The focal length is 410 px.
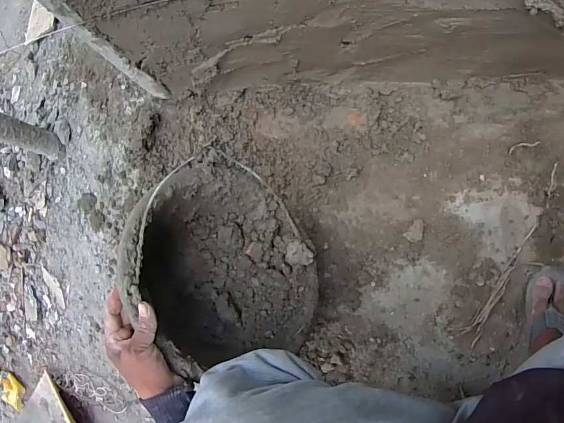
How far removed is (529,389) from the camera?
0.903 feet

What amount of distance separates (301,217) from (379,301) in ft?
0.554

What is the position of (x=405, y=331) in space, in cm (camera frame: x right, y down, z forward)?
(17.3, 18.1, 56.5)

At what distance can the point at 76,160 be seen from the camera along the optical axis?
718 mm

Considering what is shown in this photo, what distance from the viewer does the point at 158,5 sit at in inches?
15.32

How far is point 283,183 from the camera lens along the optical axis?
0.642 meters

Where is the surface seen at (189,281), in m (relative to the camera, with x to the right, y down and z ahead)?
(-0.138, 0.101, 0.573)

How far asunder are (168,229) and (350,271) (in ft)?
0.871

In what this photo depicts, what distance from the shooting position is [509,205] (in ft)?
1.844

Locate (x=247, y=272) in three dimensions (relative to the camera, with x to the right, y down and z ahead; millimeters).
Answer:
(-48, 80, 536)

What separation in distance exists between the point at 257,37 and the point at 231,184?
0.603 feet

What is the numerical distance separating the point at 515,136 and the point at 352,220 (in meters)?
0.296

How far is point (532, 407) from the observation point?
260 millimetres

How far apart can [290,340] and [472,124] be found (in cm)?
42.3

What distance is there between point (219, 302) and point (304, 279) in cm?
12.1

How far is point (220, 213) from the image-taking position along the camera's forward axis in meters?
0.551

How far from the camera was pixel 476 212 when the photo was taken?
0.569 metres

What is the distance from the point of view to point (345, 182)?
24.25 inches
